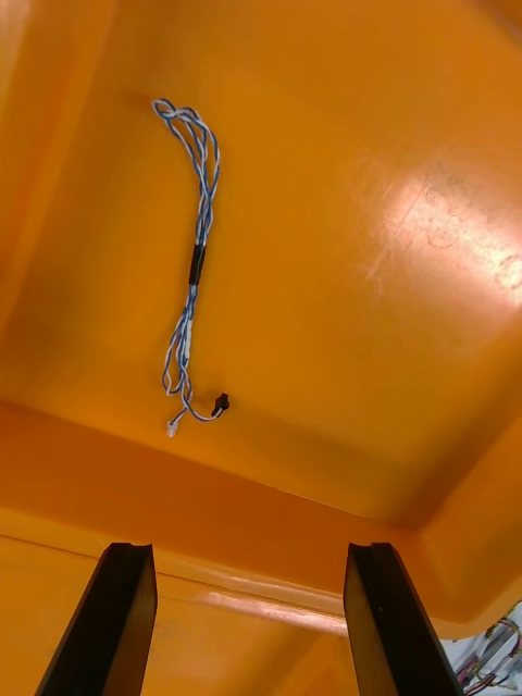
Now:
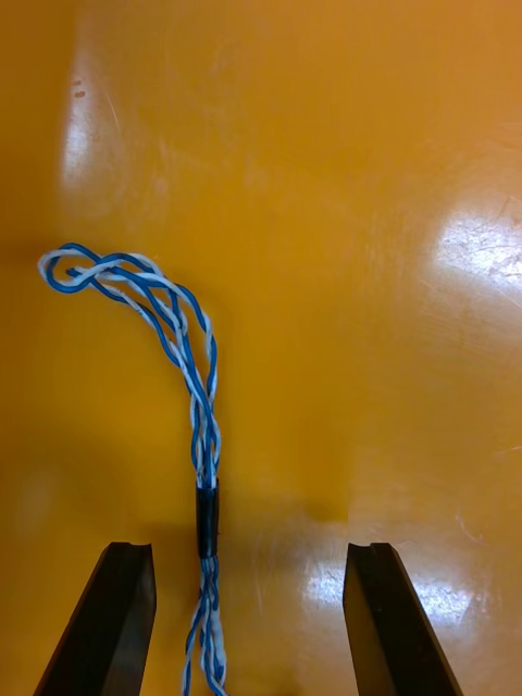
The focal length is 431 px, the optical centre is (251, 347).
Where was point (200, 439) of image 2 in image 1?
[201, 219]
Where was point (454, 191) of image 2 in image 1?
[348, 116]
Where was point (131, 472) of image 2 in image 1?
[161, 231]
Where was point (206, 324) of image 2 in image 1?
[217, 156]
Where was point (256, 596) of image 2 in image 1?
[212, 320]
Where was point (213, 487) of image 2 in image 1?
[204, 246]
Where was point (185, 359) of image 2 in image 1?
[203, 172]
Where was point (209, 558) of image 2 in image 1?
[193, 285]
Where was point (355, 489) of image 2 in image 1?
[274, 267]
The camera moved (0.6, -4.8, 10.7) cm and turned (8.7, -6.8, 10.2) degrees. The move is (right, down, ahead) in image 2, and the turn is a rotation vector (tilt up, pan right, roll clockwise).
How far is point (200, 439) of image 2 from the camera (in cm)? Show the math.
Match in image 1: (201, 219)
Lens distortion: small
Without the rotation = (201, 219) rotated by (-8.7, 6.8, -10.2) degrees = (238, 294)
Disparity in y = 294 - 439 = -145 px
Pixels from centre = 294 - 347 = -53 px
Depth = (focal length · move down - pixels from centre · move ahead) / disparity = (431 · (-4.8) - (-53) · 10.7) / (-145) = (-2068.8 - (-567.1)) / (-145) = -1501.7 / (-145) = 10.4 cm
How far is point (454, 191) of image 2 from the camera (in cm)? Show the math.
Match in image 1: (348, 116)
Lens distortion: small
Without the rotation = (348, 116) rotated by (-8.7, 6.8, -10.2) degrees = (359, 172)
Disparity in x = 359 - 454 = -95 px
Pixels from centre = 359 - 251 = 108 px
Depth = (focal length · move right - pixels from centre · move ahead) / disparity = (431 · 0.6 - 108 · 10.7) / (-95) = (258.6 - 1155.6) / (-95) = -897 / (-95) = 9.4 cm
